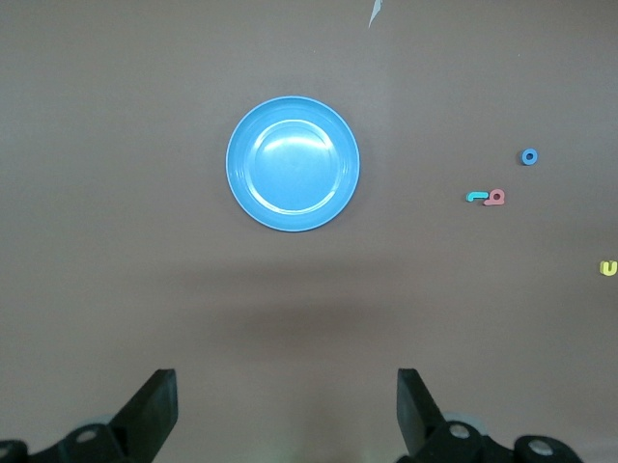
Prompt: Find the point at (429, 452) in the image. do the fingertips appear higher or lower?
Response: higher

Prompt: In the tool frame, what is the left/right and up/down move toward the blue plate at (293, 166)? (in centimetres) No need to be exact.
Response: 2 centimetres to the left; 13 centimetres up

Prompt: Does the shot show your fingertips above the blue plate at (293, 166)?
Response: no

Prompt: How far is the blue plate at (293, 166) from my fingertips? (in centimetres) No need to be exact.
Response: 44 centimetres

